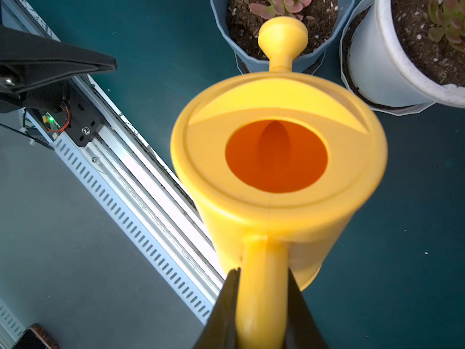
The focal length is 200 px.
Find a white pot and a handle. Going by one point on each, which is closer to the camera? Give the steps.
White pot: pixel (391, 82), depth ≈ 23.4 cm
Handle: pixel (262, 291), depth ≈ 5.6 cm
Depths: 5.6 < 23.4
Closer to the camera: handle
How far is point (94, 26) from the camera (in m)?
0.350
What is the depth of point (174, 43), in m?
0.335
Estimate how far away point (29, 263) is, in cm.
41.8
